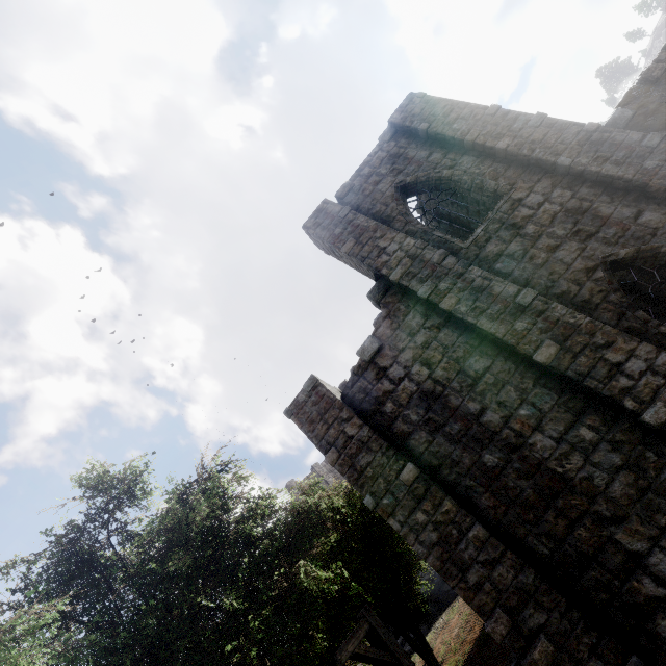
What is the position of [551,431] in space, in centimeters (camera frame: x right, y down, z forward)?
(447, 202, 682)

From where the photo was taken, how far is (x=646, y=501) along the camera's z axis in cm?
593

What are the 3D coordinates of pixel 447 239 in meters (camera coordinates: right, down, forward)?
(3.18, -2.57, 9.20)

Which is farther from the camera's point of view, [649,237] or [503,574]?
[649,237]

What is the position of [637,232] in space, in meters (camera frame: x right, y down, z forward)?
(6.74, -2.23, 7.38)

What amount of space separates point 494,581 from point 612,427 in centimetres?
369

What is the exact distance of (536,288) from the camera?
25.6 ft

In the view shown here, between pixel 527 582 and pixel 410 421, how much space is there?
3.50 metres

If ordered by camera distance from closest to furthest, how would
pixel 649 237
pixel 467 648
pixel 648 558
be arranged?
pixel 648 558, pixel 649 237, pixel 467 648

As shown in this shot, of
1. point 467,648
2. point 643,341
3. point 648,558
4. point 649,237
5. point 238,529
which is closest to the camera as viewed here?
point 648,558

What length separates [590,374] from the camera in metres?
6.58

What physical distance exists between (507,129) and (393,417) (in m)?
8.56

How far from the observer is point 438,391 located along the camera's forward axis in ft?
26.1

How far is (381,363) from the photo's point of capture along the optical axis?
8.78 m

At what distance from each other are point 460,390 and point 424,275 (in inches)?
122

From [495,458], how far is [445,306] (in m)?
3.56

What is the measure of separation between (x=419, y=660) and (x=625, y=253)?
29.5 m

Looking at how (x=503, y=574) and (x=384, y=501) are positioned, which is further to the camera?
(x=384, y=501)

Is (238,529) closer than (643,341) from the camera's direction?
No

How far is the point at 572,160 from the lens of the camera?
8219 millimetres

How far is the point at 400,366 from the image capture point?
8539 millimetres

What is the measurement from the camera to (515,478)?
6816 millimetres

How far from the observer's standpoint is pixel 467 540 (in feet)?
21.6
